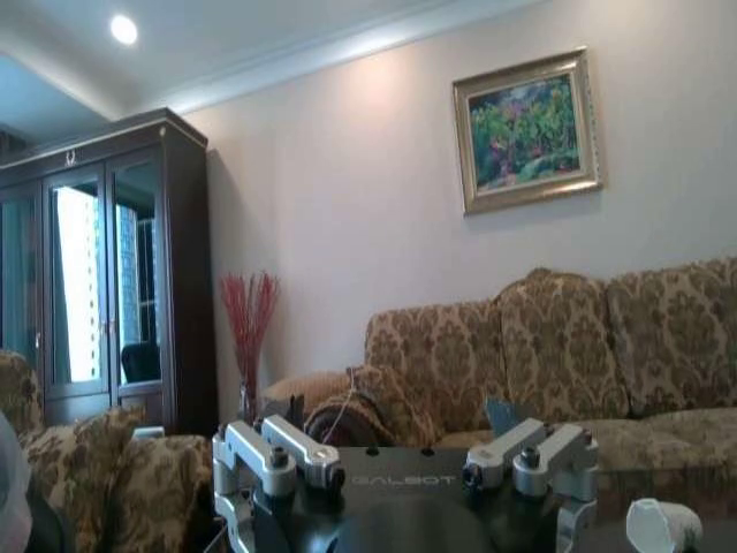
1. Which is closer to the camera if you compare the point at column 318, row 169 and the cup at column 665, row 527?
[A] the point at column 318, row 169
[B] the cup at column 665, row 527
[B] the cup at column 665, row 527
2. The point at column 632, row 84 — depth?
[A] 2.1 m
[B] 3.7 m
[A] 2.1 m
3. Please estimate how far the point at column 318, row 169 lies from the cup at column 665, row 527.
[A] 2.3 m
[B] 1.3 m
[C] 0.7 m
[A] 2.3 m
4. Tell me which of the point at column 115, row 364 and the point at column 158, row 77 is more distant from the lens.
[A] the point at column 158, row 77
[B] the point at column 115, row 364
[A] the point at column 158, row 77
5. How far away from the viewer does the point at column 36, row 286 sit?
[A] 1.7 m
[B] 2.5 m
[B] 2.5 m
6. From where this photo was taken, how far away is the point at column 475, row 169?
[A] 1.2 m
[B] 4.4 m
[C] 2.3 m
[C] 2.3 m
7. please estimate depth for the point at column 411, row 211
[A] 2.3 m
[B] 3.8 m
[A] 2.3 m
